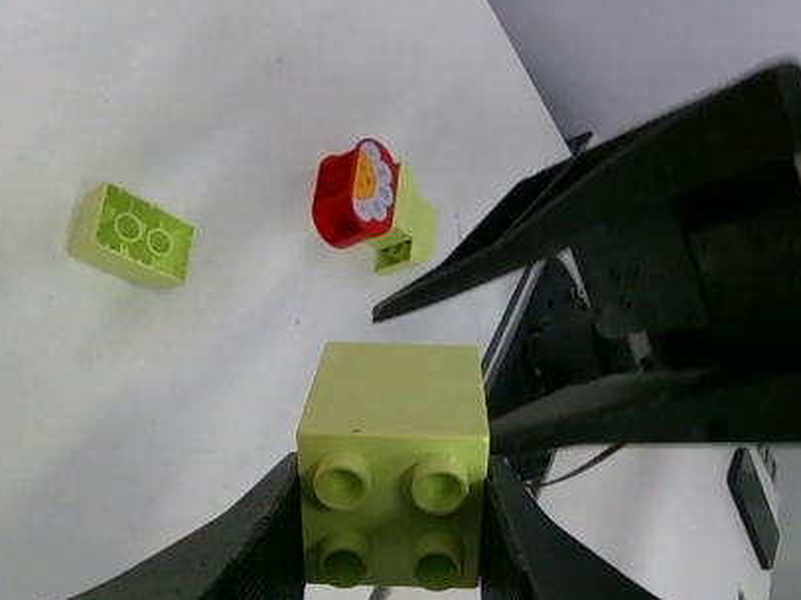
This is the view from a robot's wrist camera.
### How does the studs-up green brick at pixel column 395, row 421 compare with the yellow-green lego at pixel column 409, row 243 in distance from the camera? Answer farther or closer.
closer

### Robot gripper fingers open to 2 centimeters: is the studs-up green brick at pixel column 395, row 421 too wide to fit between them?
yes

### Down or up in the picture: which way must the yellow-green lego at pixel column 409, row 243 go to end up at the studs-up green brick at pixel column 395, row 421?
down

